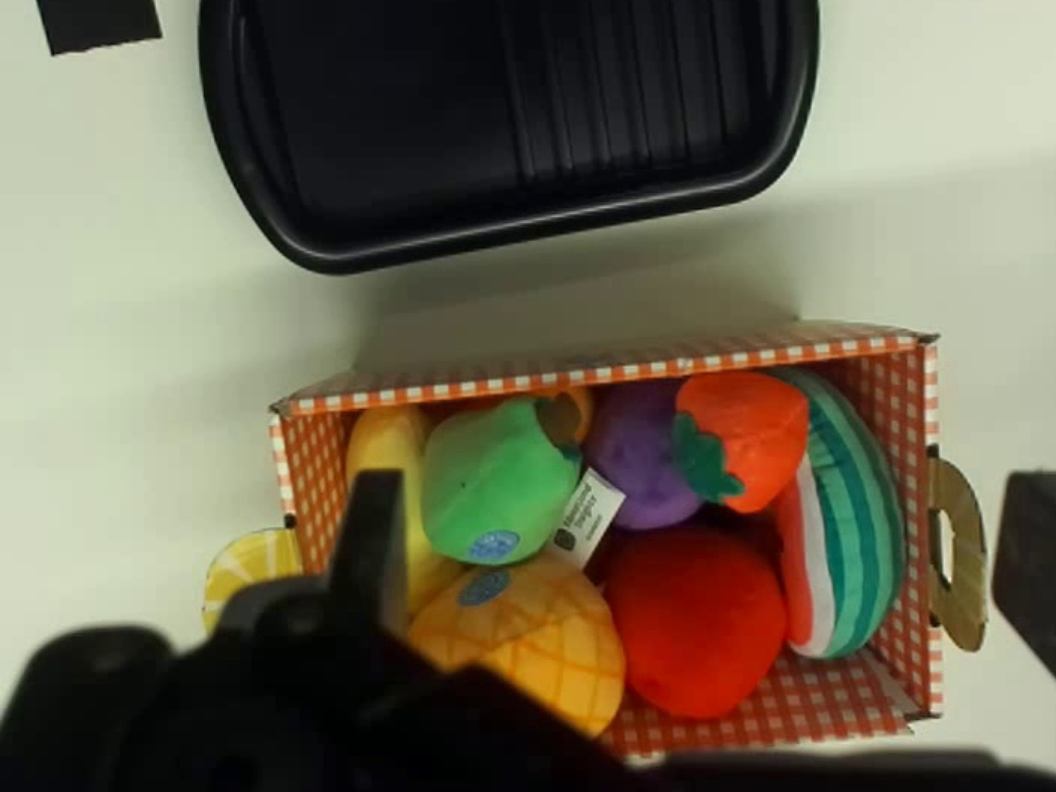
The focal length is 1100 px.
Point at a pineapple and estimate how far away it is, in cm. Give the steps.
Position in the image: (554, 646)
Opposite edges: (442, 584), (624, 667)
Span in pixels = √((624 − 442)² + (667 − 584)²) = 200 px
True span ≈ 8.1 cm
Distance = focal length × true span / span in pixels = 1100 × 8.1 / 200 = 44.5 cm
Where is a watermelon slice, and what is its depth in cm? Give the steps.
Position in the image: (856, 526)
Opposite edges: (773, 519), (896, 500)
Span in pixels = √((896 − 773)² + (519 − 500)²) = 124 px
True span ≈ 4.9 cm
Distance = focal length × true span / span in pixels = 1100 × 4.9 / 124 = 43.5 cm
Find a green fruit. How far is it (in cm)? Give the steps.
Position in the image: (504, 479)
Opposite edges: (488, 408), (510, 563)
Span in pixels = √((510 − 488)² + (563 − 408)²) = 157 px
True span ≈ 6.4 cm
Distance = focal length × true span / span in pixels = 1100 × 6.4 / 157 = 44.8 cm
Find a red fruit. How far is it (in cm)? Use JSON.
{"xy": [697, 623], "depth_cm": 44.9}
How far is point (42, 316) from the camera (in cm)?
52.1
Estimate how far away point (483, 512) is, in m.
0.42
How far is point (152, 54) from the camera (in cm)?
48.5
